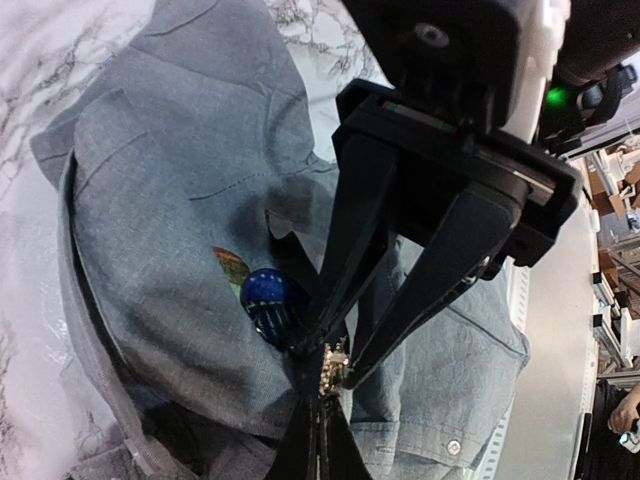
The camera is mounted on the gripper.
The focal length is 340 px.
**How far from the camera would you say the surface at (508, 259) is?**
Roughly 0.403 meters from the viewpoint.

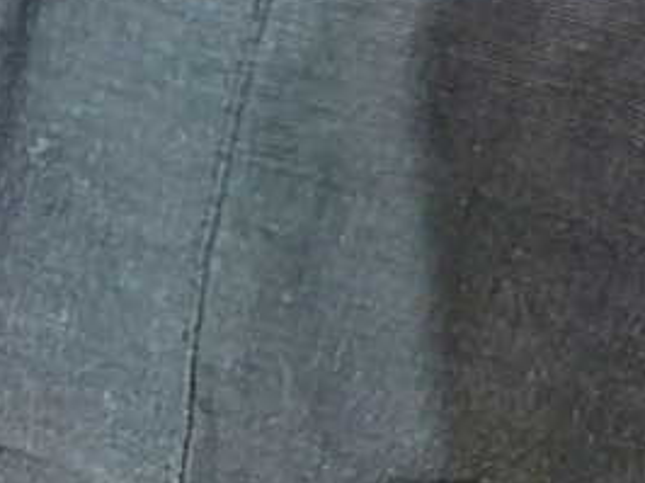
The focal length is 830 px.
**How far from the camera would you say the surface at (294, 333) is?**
Roughly 0.090 meters from the viewpoint.

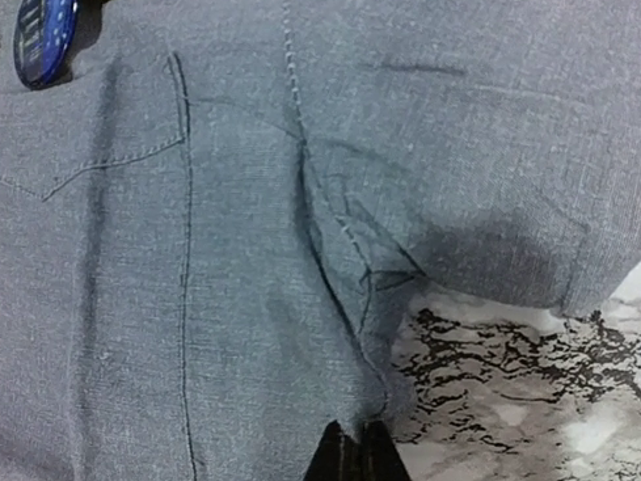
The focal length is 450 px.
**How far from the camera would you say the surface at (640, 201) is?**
Roughly 0.076 meters from the viewpoint.

